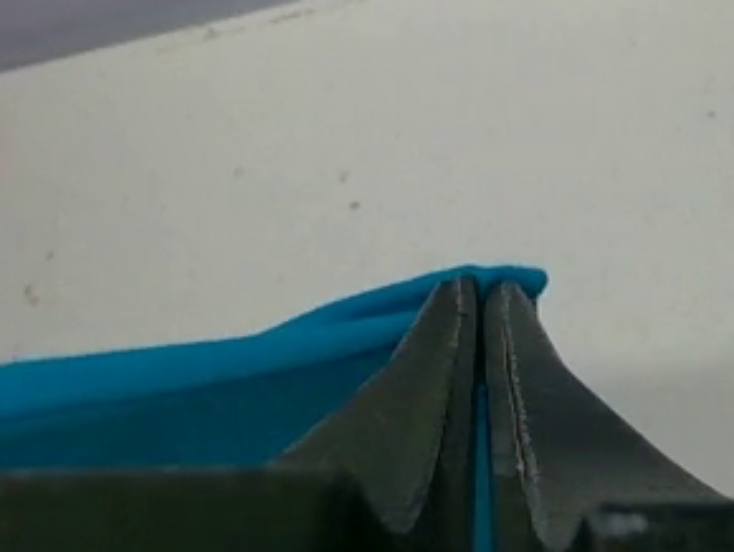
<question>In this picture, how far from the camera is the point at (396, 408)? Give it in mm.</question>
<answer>96</answer>
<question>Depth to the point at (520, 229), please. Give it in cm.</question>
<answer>63.1</answer>
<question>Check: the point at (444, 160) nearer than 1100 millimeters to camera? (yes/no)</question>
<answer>yes</answer>
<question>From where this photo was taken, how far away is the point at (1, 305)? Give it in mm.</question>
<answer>795</answer>
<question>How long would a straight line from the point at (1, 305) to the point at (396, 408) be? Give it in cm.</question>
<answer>75.2</answer>
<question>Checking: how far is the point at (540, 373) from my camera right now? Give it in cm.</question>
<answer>10.4</answer>
